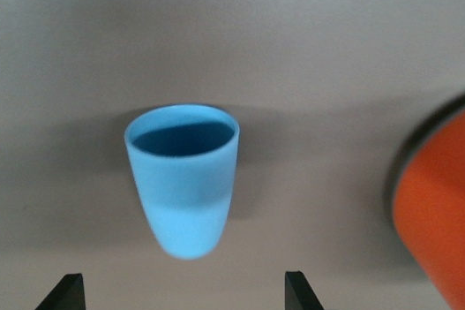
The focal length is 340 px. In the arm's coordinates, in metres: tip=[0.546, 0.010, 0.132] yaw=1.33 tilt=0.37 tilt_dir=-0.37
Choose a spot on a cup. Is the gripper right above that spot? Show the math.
Cup: at (181, 144)
Going straight down, the gripper lands at: (195, 194)
Offset right in the picture ≈ -0.015 m
Offset up in the picture ≈ 0.007 m
Picture right, in the arm's axes = (cos(yaw), sin(yaw)) = (cos(1.33), sin(1.33)) = (0.238, 0.971)
Picture up, in the arm's axes = (-sin(yaw), cos(yaw)) = (-0.971, 0.238)
Move = offset right · picture right + offset up · picture up = -0.015 · (0.238, 0.971) + 0.007 · (-0.971, 0.238) = (-0.010, -0.013) m
Goal = tip + move = (0.546, 0.010) + (-0.010, -0.013) = (0.536, -0.003) m
Distance to move = √((-0.010)² + (-0.013)²) = 0.016 m
Lined up (within 0.02 m)? 0.016 < 0.02, so yes
